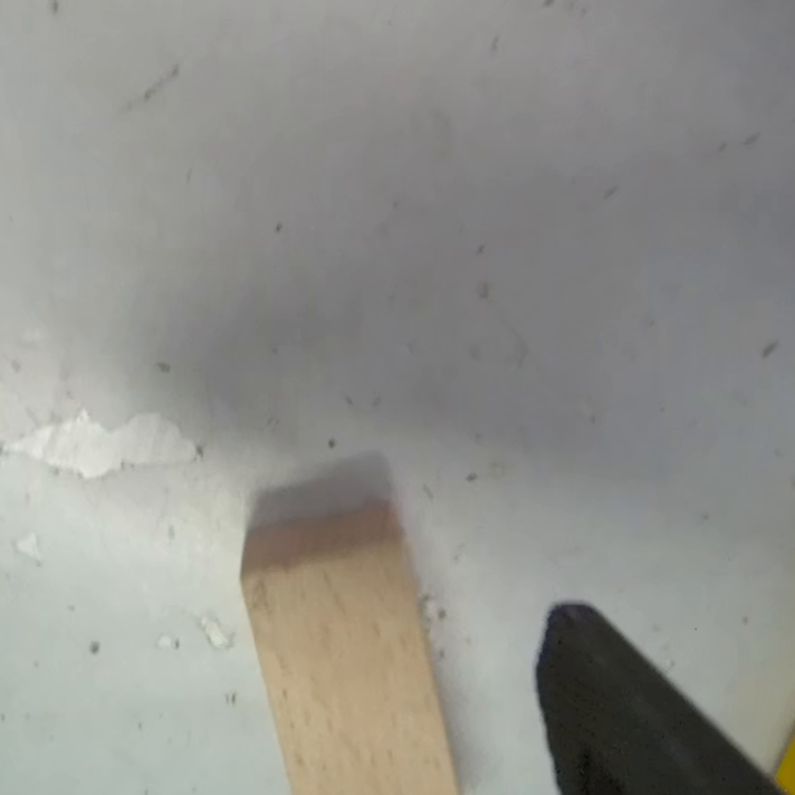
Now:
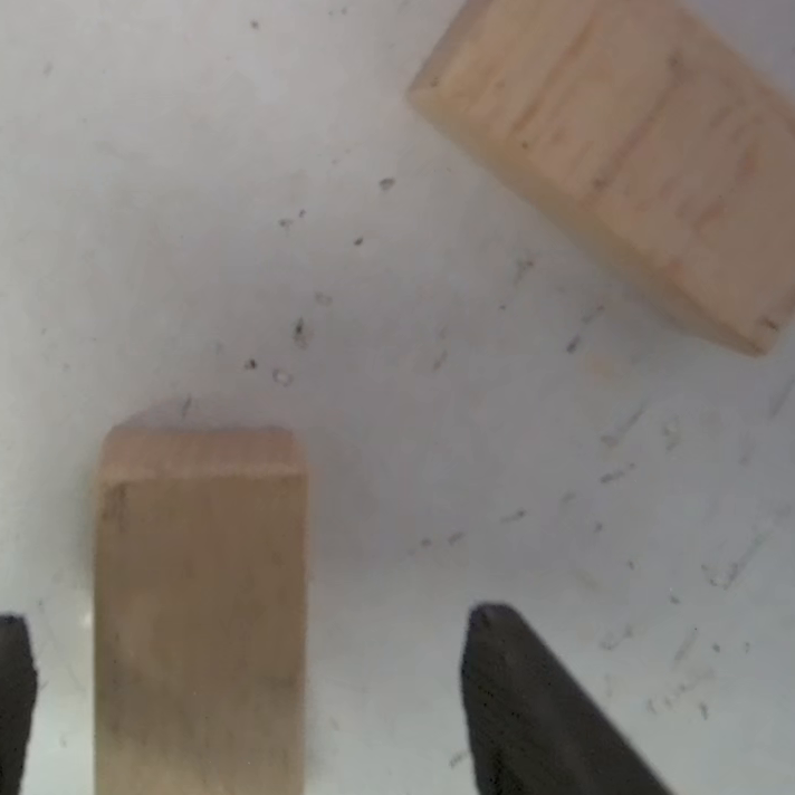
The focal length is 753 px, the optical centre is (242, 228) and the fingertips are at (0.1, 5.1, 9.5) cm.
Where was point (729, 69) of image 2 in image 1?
out of view
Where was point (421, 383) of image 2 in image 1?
out of view
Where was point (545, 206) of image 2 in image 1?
out of view
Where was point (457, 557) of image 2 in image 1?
[752, 160]
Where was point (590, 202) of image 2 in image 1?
out of view
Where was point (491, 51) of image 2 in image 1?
out of view
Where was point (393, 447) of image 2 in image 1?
[684, 61]
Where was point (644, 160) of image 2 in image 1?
out of view
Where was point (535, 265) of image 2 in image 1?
out of view
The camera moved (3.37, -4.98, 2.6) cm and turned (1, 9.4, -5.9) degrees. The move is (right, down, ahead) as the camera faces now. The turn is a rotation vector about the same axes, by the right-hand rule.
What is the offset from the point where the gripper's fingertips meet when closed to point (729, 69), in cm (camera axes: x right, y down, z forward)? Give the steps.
In image 1: out of view, so can't triangulate
Estimated depth ≈ 10.1 cm
Right of the camera = (x - centre x) · depth / focal length = (729 - 242) · 10.1 / 753 = 6.5 cm
Down from the camera = (y - centre y) · depth / focal length = (69 - 228) · 10.1 / 753 = -2.1 cm
From the fingertips = (right, down, depth) - fingertips = (6.5, -2.1, 10.1) - (0.1, 5.1, 9.5) = (6.4, -7.2, 0.6) cm
If I closed now, would that point be between the fingertips? no
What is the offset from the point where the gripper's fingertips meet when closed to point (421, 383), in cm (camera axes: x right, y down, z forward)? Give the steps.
In image 1: out of view, so can't triangulate
Estimated depth ≈ 11.6 cm
Right of the camera ≈ 2.8 cm
Down from the camera ≈ 2.2 cm
From the fingertips = (right, down, depth) - fingertips = (2.8, 2.2, 11.6) - (0.1, 5.1, 9.5) = (2.7, -2.9, 2.1) cm
If I closed now, would that point be between the fingertips? no
